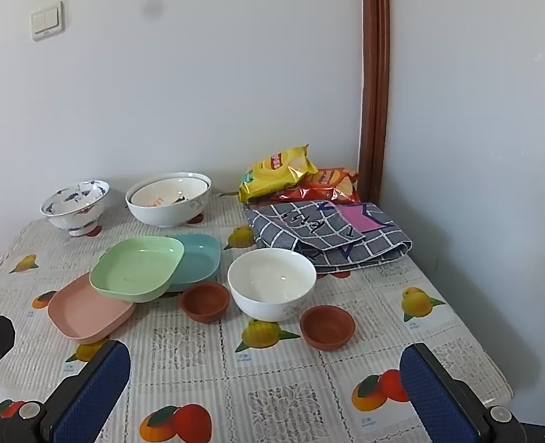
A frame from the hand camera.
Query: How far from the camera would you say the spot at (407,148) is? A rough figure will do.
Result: 71 centimetres
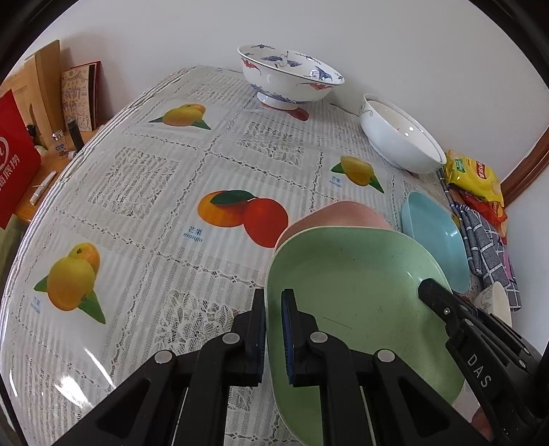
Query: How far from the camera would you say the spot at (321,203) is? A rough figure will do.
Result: 23 centimetres
